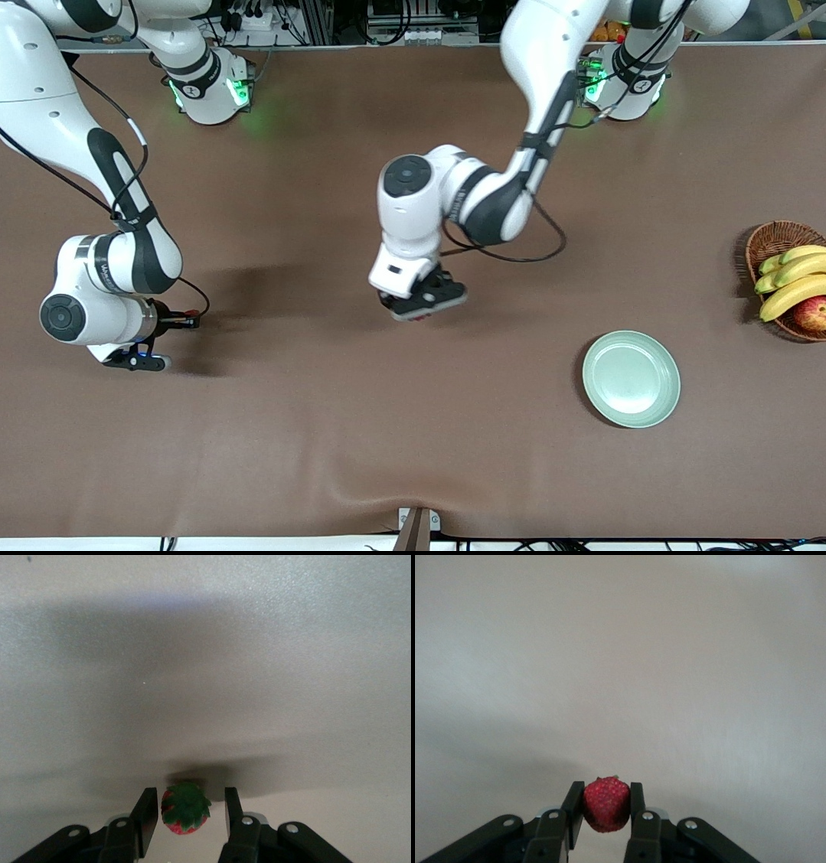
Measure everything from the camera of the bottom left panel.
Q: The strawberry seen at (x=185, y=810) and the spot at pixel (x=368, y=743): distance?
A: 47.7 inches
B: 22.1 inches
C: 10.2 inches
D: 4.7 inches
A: D
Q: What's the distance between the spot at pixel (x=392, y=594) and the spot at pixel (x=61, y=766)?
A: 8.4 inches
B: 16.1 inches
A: A
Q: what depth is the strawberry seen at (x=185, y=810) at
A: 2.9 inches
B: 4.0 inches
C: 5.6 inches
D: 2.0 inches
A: C
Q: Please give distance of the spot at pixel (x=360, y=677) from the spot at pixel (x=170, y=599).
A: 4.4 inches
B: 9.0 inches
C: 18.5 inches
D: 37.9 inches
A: A
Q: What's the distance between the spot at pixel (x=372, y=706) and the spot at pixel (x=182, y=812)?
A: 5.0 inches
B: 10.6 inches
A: A
